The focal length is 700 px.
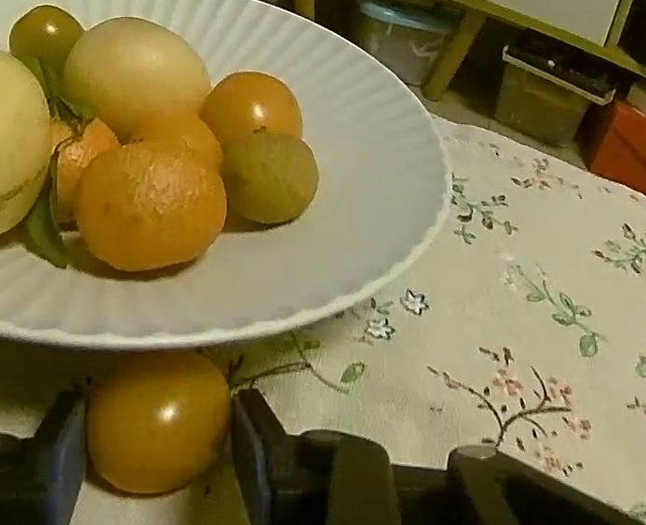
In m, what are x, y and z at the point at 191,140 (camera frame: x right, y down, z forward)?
(-0.038, -0.036, 0.201)

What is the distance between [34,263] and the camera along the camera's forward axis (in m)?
0.170

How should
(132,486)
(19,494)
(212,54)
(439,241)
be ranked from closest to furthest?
(19,494) < (132,486) < (439,241) < (212,54)

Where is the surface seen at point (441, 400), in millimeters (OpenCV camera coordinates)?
(34, 38, 190)

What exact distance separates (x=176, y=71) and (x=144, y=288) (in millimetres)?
82

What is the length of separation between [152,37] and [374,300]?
11.0 centimetres

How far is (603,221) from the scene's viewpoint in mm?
294

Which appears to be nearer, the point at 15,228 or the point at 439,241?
the point at 15,228

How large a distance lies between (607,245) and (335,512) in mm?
236

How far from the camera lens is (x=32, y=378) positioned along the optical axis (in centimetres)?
16.9

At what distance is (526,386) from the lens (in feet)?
0.676

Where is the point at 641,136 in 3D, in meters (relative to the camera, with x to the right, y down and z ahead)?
(0.516, -0.190, 1.017)

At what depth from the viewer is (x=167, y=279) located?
0.578 ft

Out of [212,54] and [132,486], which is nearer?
[132,486]

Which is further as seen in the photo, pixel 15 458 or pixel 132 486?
pixel 132 486

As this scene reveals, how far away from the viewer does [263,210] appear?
19.9cm

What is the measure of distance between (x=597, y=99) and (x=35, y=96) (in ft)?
3.257

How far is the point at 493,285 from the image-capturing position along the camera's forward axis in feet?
0.782

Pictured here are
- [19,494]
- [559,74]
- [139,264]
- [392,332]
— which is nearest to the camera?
[19,494]

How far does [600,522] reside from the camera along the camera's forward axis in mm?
75

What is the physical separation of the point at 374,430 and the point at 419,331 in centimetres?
4.2

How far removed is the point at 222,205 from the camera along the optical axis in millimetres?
175

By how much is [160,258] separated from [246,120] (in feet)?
0.215
